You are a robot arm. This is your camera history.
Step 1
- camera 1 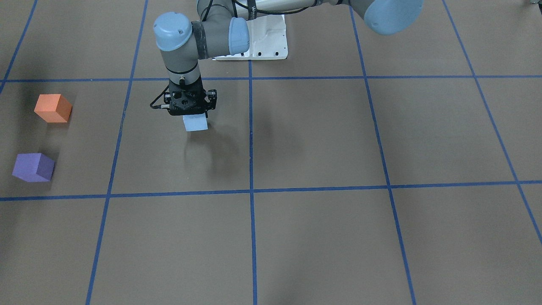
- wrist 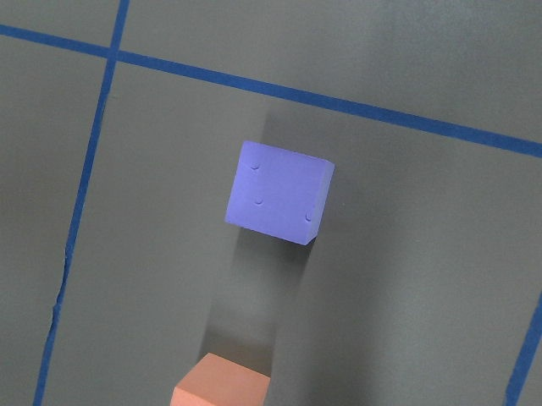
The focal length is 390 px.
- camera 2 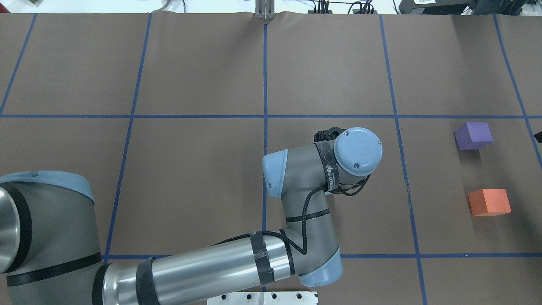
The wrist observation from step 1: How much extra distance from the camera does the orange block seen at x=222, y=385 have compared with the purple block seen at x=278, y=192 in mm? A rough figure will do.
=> 41
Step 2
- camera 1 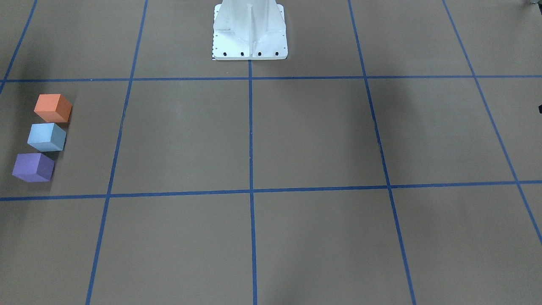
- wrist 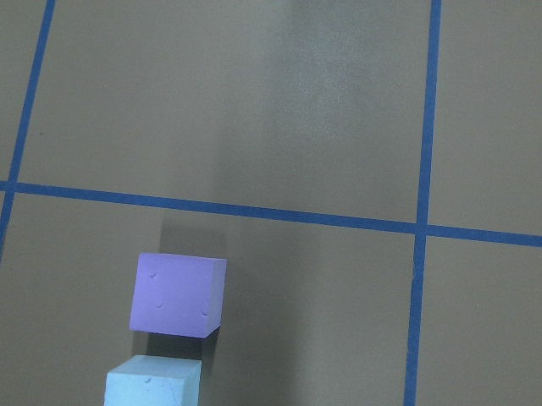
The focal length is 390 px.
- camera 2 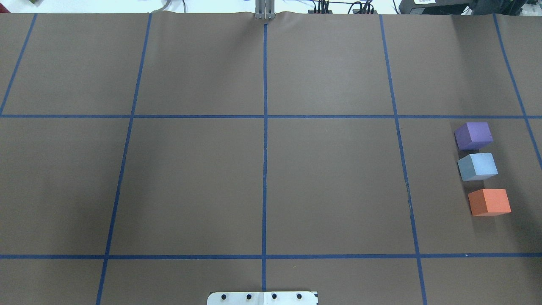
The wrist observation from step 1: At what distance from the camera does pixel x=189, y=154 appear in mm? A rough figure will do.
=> 348
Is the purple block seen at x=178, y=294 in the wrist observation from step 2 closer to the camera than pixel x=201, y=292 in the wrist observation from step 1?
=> Yes.
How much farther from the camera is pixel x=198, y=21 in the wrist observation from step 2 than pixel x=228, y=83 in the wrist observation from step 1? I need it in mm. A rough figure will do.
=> 63
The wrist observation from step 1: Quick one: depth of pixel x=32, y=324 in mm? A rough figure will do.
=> 400
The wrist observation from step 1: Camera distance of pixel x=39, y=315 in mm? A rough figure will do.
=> 398
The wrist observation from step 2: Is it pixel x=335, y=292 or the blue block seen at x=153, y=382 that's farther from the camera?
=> pixel x=335, y=292
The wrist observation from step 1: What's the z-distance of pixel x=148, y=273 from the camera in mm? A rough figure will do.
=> 364
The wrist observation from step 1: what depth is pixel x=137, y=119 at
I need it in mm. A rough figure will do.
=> 359
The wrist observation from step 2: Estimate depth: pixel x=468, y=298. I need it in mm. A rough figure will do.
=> 346
